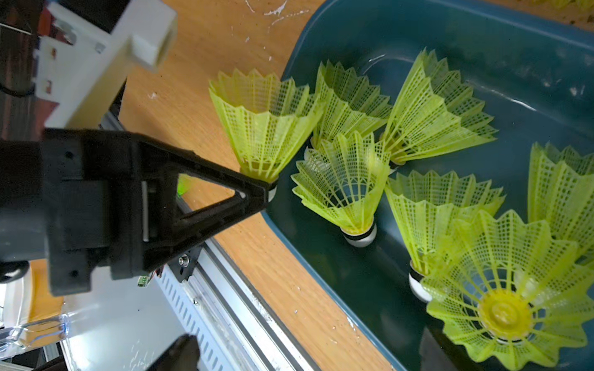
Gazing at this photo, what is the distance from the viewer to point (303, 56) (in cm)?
19.8

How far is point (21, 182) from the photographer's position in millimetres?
121

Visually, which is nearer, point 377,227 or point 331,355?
point 377,227

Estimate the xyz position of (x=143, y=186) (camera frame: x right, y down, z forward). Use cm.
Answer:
(-7.1, 0.0, 13.1)

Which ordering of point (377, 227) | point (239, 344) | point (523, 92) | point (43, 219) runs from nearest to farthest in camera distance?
point (43, 219) → point (523, 92) → point (377, 227) → point (239, 344)

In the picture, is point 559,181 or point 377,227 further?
point 377,227

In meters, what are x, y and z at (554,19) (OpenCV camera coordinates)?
(0.151, -0.091, 0.164)

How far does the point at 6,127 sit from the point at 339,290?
0.69 metres

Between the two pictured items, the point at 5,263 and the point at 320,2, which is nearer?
the point at 5,263

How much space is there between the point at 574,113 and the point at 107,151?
0.24 metres

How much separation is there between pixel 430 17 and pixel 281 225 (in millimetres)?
152

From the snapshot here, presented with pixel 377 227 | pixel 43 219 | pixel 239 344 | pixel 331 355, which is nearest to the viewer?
pixel 43 219

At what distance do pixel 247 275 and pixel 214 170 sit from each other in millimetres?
188

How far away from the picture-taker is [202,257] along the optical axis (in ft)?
1.19

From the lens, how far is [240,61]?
1.085 ft

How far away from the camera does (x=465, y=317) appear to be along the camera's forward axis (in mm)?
154

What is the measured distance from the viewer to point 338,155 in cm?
20.1

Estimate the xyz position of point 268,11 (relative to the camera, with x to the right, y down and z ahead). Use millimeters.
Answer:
(-31, -175, 305)

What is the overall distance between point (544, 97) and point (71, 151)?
0.23m

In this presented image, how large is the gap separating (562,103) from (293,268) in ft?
0.74

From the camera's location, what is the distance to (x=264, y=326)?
29.4cm

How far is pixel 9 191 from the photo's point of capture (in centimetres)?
12.0

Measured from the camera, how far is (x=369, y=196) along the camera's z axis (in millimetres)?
186
